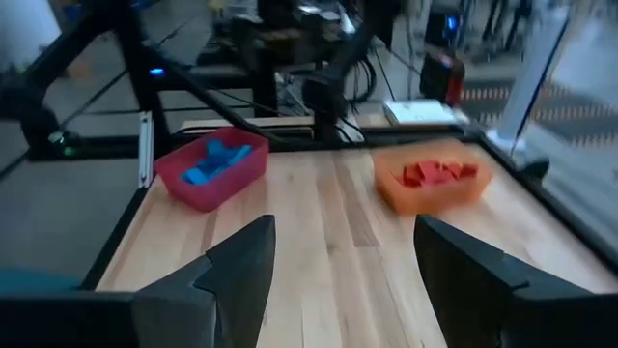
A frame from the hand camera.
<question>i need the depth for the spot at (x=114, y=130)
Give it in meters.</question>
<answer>Roughly 2.362 meters.</answer>
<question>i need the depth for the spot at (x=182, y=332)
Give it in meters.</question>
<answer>Roughly 0.048 meters.</answer>
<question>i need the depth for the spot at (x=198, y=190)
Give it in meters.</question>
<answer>Roughly 0.513 meters.</answer>
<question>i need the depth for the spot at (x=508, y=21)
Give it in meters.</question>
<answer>Roughly 4.246 meters.</answer>
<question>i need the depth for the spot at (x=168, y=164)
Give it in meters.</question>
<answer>Roughly 0.562 meters.</answer>
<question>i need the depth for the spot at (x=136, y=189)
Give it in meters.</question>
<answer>Roughly 0.588 meters.</answer>
